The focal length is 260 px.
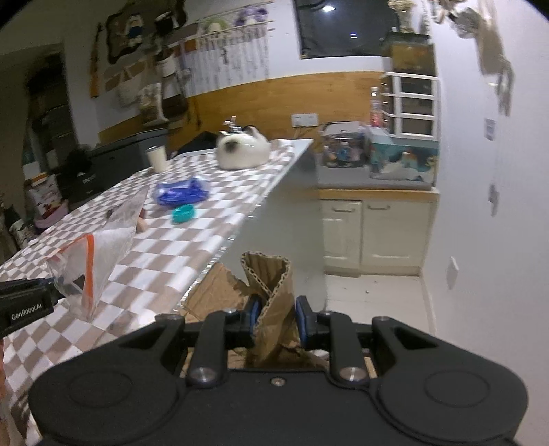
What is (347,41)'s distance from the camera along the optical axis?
1.235 m

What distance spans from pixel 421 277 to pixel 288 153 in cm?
97.6

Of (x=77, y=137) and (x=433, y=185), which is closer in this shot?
(x=433, y=185)

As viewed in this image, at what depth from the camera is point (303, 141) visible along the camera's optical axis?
98.9 cm

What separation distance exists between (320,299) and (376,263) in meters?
0.415

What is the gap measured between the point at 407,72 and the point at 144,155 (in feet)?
5.611

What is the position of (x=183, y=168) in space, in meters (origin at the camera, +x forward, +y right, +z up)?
(0.863, -0.354, 0.253)

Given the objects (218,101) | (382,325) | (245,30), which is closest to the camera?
(382,325)

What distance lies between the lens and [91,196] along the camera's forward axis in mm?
1733

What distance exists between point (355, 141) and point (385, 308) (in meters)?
0.846

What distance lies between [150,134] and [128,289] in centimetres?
172.8

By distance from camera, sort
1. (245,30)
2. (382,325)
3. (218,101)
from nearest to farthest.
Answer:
1. (382,325)
2. (245,30)
3. (218,101)

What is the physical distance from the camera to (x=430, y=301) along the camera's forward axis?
1.024m

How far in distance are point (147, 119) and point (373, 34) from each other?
70.40 inches

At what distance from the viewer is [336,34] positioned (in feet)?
4.026

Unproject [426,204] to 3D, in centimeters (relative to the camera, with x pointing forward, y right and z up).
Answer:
(104.1, 67.7, 15.1)

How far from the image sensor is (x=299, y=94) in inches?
57.79

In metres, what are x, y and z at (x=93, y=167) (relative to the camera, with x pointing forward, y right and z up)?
(1.740, -1.646, 0.619)

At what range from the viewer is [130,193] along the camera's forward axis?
733mm

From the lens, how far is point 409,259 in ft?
4.029

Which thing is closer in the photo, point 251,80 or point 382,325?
point 382,325

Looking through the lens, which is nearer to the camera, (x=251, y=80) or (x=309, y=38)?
(x=309, y=38)

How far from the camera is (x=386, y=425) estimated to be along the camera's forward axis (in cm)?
3.7
